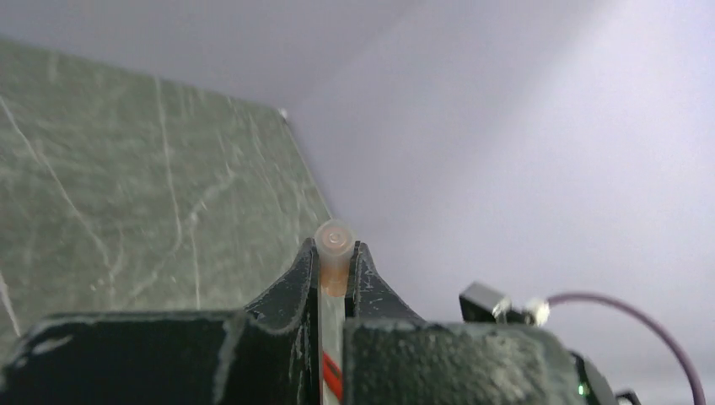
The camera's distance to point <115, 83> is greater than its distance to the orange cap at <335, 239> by 0.433 metres.
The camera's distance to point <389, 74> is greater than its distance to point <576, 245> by 0.148 metres.
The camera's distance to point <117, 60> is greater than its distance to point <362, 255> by 0.445 metres.
